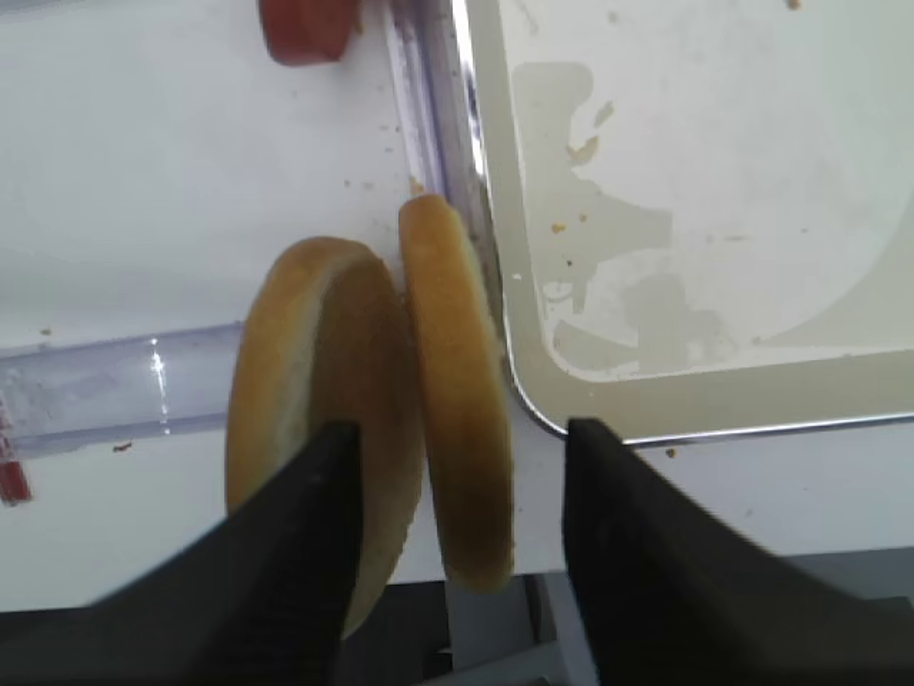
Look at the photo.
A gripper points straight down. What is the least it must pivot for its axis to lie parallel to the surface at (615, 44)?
around 89 degrees
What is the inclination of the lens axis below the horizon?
around 69 degrees
